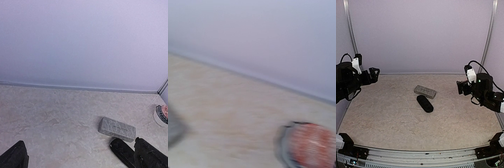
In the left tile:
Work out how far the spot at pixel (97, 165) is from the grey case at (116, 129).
16.7cm
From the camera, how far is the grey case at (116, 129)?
48.0cm
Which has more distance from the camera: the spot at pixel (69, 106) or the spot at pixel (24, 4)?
the spot at pixel (69, 106)
